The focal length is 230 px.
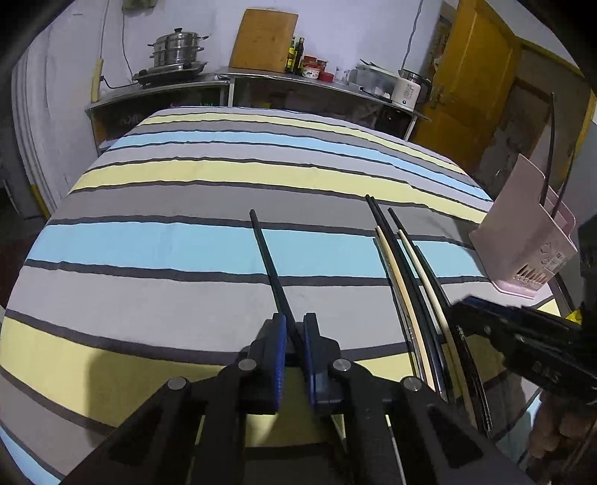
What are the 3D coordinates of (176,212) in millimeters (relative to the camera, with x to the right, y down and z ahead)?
(-98, -39, 167)

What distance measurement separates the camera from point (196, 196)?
0.183 m

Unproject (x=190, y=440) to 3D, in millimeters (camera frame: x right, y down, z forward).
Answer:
(-32, 55, 49)

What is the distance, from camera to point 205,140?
0.260m

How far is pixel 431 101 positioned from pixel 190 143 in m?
1.477

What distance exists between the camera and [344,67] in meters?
1.051

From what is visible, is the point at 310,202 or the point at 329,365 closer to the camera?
the point at 329,365

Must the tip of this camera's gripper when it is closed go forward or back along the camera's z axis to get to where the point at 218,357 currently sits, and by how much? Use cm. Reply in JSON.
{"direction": "back", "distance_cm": 2.1}

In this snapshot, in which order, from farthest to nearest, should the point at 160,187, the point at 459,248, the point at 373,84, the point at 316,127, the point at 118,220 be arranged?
the point at 373,84
the point at 316,127
the point at 459,248
the point at 160,187
the point at 118,220

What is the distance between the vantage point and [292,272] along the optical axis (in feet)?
0.502

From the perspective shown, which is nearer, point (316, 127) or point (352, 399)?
point (352, 399)

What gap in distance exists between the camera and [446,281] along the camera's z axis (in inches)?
6.94

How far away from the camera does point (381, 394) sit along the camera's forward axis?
2.46 inches

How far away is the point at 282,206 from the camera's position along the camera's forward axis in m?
0.194

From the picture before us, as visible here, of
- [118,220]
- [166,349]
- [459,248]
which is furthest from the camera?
[459,248]

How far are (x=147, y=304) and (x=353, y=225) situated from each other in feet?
0.566

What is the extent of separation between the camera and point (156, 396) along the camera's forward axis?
55 millimetres

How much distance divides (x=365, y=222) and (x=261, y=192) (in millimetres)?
99

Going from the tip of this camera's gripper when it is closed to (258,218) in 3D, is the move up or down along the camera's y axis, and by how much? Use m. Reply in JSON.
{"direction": "up", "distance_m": 0.069}

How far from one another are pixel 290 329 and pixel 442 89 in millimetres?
1626

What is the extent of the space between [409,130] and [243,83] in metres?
0.987

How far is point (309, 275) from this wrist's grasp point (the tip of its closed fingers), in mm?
36

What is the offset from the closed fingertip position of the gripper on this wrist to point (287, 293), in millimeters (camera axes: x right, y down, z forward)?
(-5, -15, 12)

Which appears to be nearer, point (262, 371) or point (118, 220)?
point (262, 371)

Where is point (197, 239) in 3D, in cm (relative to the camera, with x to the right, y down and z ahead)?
(-7.1, -1.5, 15.4)

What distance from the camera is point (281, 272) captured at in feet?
0.496

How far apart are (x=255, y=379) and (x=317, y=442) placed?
0.189ft
